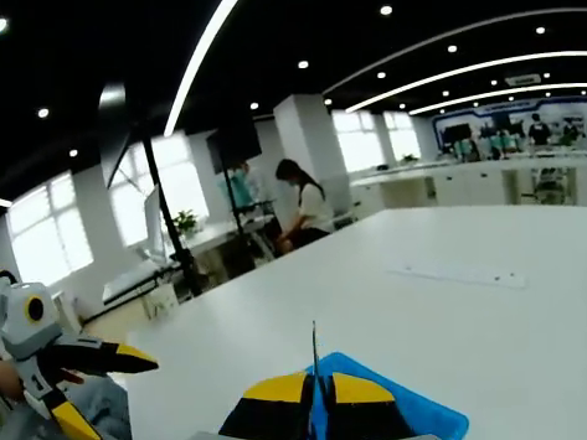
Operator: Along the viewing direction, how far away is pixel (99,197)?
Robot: 339 centimeters.
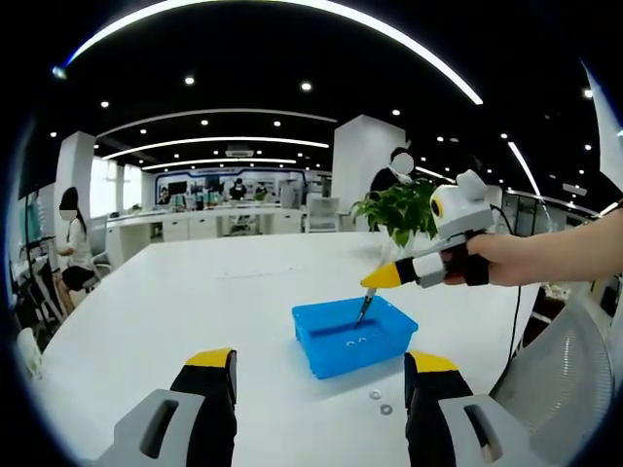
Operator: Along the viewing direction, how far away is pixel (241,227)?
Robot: 434 centimeters.
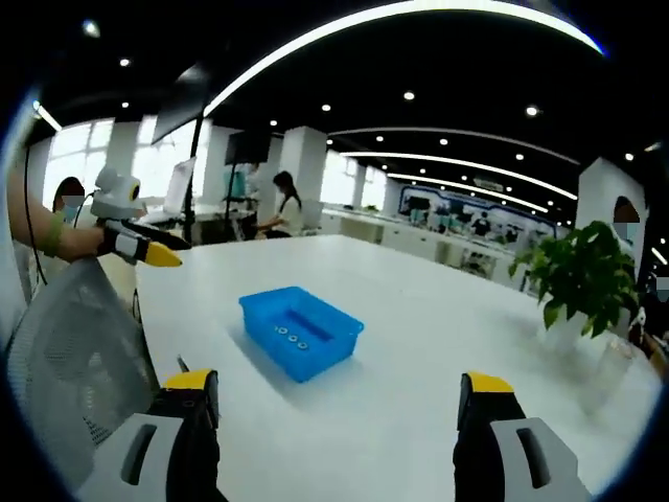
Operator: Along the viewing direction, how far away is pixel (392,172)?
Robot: 568 centimeters.
